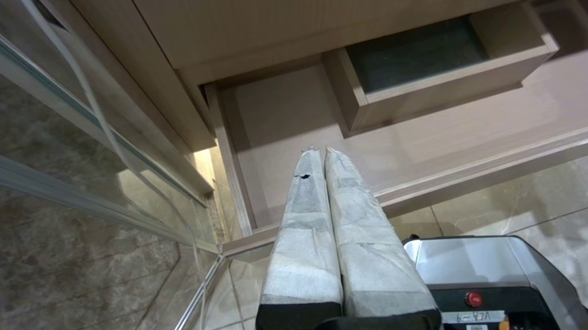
### Compute the depth of the surface at (374, 116) in camera coordinates. I need it in m.
0.689 meters

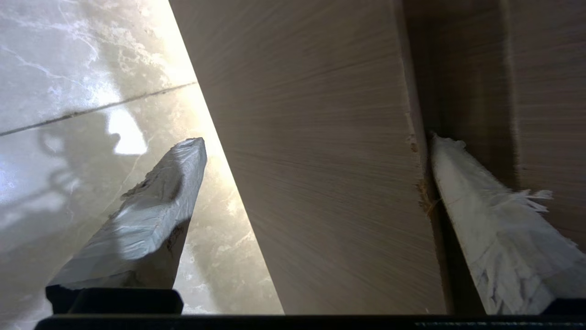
### Compute the depth of the surface at (300, 215) in camera coordinates. I need it in m.
0.210 meters

